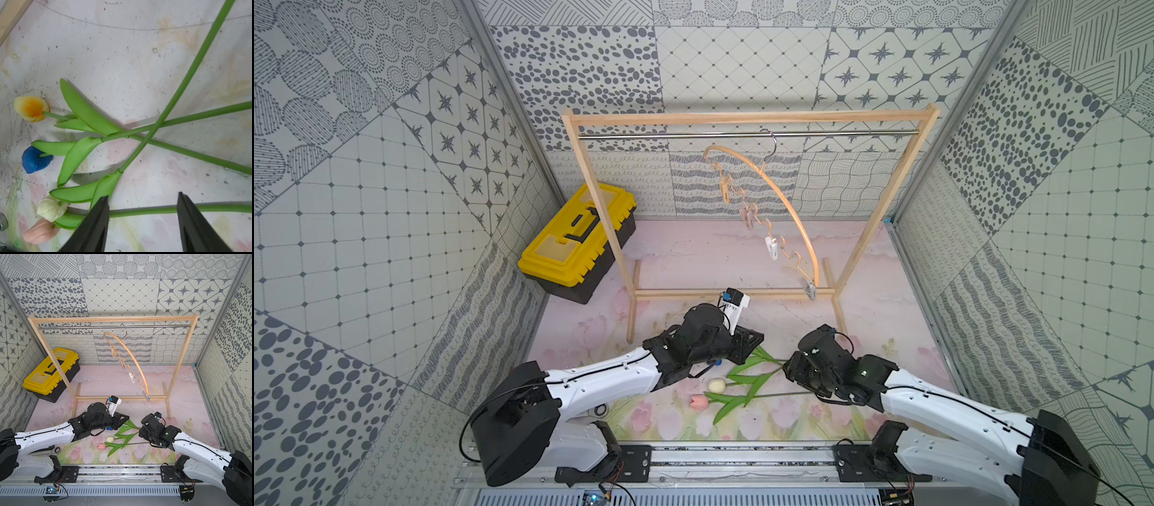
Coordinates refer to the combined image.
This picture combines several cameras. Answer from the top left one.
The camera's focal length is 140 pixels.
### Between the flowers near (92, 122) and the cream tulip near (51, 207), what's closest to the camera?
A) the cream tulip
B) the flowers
B

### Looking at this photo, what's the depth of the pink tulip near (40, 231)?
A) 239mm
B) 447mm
A

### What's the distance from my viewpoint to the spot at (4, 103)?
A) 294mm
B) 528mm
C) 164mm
A

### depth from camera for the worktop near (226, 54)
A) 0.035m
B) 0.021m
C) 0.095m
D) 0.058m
C

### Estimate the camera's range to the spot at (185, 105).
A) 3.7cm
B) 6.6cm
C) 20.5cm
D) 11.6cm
D

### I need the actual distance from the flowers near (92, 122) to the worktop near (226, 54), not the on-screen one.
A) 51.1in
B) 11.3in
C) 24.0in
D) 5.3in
D

